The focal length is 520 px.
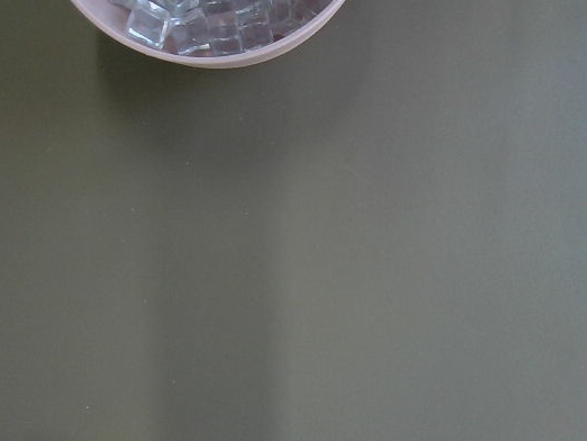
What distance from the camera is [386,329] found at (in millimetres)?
378

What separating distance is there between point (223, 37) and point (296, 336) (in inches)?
8.43

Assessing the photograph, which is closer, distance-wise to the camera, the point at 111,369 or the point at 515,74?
the point at 515,74

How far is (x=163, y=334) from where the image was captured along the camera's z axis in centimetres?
39.2

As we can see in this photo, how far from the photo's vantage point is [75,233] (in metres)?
0.396

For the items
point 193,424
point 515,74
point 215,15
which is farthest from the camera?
point 193,424

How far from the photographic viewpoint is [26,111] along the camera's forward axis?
398 millimetres

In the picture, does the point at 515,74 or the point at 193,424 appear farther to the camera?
the point at 193,424

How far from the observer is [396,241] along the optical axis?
0.377 m

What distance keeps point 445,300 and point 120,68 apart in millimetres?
294

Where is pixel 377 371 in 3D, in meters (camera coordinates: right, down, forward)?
(0.062, 0.112, 0.379)

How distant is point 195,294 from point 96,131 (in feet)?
0.468

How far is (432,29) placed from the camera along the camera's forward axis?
0.372m

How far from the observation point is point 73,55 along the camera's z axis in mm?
394

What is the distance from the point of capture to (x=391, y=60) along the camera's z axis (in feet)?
1.230

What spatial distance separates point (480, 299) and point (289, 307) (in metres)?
0.139

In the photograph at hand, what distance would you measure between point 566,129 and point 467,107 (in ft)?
0.233

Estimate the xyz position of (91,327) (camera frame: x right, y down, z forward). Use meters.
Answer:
(-0.153, 0.082, 0.397)

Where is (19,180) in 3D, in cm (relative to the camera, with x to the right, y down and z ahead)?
(-20.8, -3.0, 39.9)

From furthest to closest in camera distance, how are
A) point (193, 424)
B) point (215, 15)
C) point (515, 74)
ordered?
1. point (193, 424)
2. point (515, 74)
3. point (215, 15)

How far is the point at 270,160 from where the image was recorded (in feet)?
1.258

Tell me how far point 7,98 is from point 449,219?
342 millimetres
